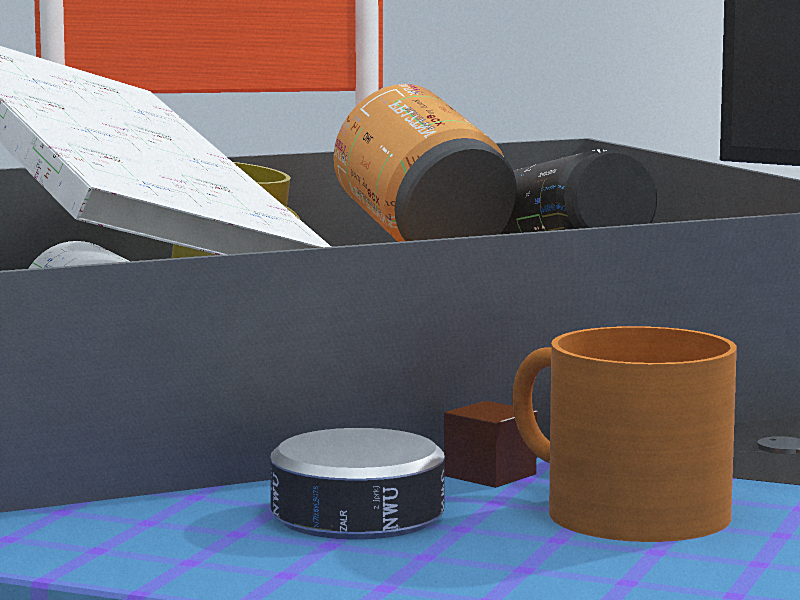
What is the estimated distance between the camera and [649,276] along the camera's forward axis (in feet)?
3.846

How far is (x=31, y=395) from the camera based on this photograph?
103.2 cm

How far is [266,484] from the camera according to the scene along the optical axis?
42.80 inches

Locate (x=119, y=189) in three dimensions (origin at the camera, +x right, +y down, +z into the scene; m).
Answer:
(-0.151, -0.059, 1.128)

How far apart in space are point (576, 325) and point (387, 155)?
22.4cm

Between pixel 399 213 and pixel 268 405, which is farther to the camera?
pixel 399 213

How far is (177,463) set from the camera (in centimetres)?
107.1

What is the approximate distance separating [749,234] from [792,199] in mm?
177

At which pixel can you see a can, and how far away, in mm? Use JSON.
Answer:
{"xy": [357, 483], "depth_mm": 984}

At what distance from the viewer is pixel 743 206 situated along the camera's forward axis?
141.3cm

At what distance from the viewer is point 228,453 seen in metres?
1.082

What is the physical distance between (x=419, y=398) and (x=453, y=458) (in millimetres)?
44

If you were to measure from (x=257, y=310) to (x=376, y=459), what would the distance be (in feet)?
0.392

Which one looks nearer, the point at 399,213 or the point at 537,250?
the point at 537,250

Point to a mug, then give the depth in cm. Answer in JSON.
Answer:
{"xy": [635, 431], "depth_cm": 98.0}

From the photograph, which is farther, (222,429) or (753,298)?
(753,298)

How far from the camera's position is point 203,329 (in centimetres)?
106.4

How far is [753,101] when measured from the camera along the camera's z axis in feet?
5.082

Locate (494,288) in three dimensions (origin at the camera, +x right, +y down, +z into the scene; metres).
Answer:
(0.051, -0.006, 1.132)
